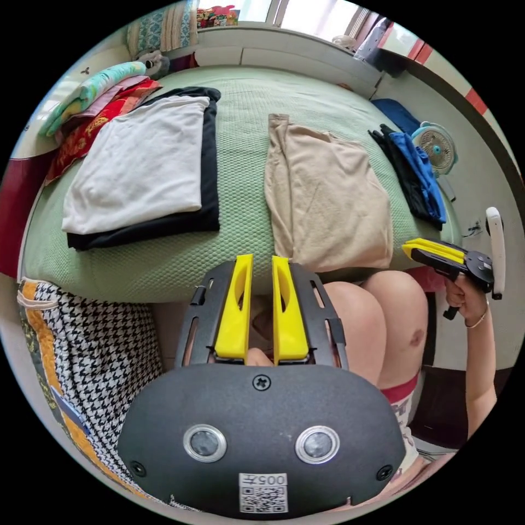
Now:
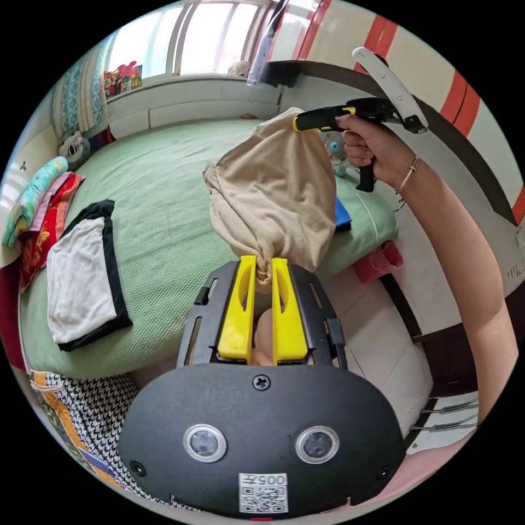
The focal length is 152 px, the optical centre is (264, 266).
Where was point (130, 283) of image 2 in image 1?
[230, 177]
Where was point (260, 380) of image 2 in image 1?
on the gripper
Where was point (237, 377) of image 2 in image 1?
on the gripper
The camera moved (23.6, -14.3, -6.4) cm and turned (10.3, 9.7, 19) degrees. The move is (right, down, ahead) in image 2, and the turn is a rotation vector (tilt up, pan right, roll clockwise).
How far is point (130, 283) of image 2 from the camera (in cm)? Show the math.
Match in image 1: (230, 177)
Lens distortion: too large to triangulate
Depth by eye ≈ 35.1 cm
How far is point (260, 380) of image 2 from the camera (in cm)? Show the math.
Match in image 1: it moves with the camera, so can't triangulate
Depth by eye ≈ 5.0 cm
